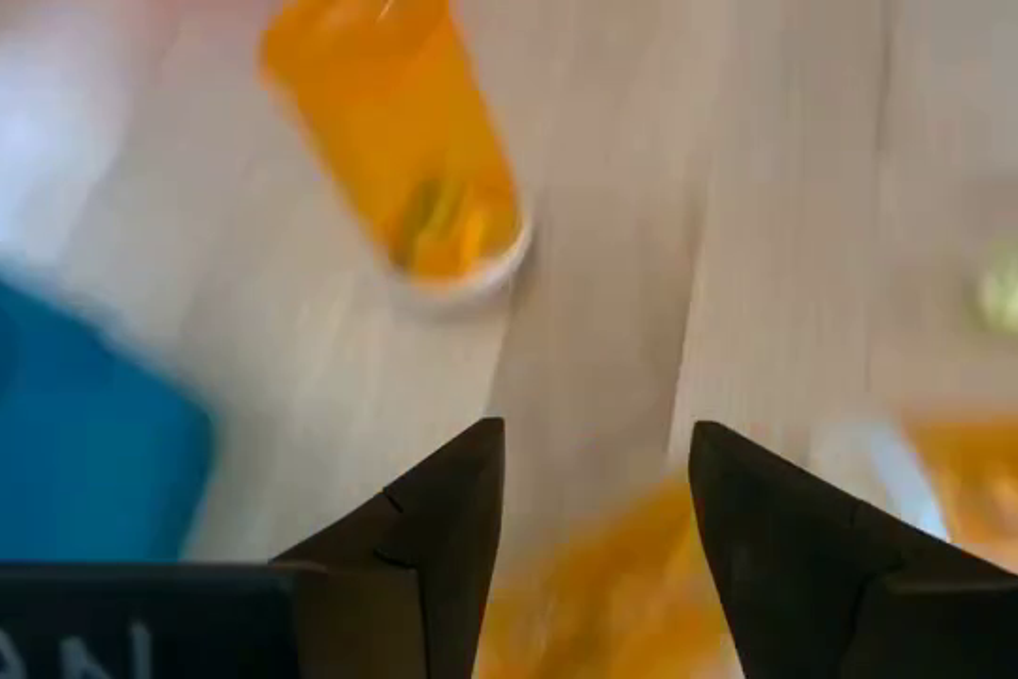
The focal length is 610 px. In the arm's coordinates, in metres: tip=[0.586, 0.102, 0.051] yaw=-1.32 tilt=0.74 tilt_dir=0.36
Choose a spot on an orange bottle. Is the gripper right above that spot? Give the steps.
Orange bottle: at (607, 595)
Going straight down, the gripper lands at: (603, 488)
Offset right in the image ≈ 0.000 m
Offset up in the image ≈ -0.024 m
Image right, in the arm's axes = (cos(yaw), sin(yaw)) = (cos(-1.32), sin(-1.32)) = (0.248, -0.969)
Image up, in the arm's axes = (-sin(yaw), cos(yaw)) = (0.969, 0.248)
Move = offset right * image right + offset up * image up = 0.000 * (0.248, -0.969) + (-0.024) * (0.969, 0.248) = (-0.023, -0.006) m
New position = tip + move = (0.586, 0.102) + (-0.023, -0.006) = (0.563, 0.096) m
Distance to move = sqrt((-0.023)^2 + (-0.006)^2) = 0.024 m
Lined up (within 0.02 m)? 0.024 >= 0.02, so no
